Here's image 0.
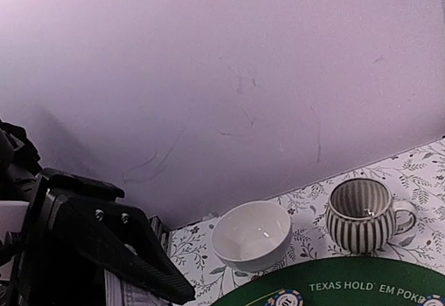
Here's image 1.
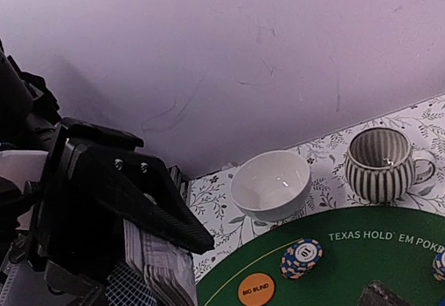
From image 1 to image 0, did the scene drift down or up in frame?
Down.
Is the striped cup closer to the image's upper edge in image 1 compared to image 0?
Yes.
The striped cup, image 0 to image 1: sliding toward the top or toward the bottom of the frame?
Toward the top.
